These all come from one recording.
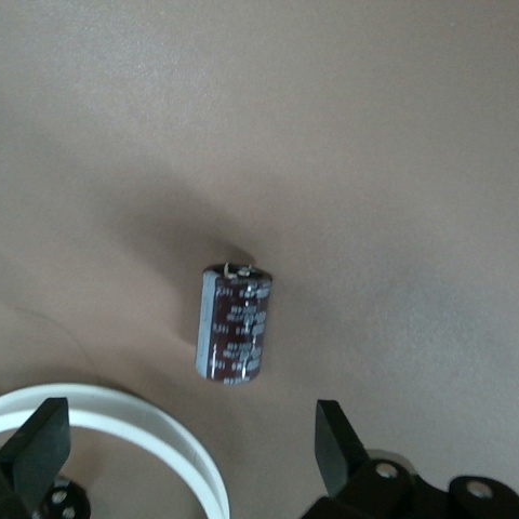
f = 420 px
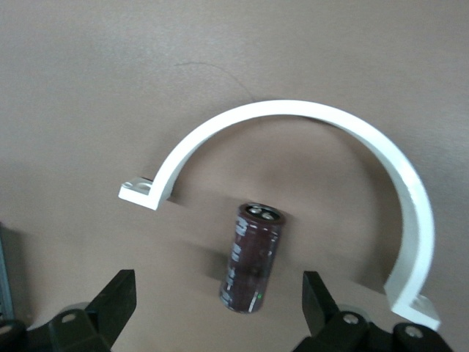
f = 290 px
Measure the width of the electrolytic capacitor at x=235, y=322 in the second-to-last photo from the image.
2.8 centimeters
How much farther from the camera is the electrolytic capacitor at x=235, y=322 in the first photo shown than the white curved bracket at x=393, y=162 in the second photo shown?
3.2 centimeters
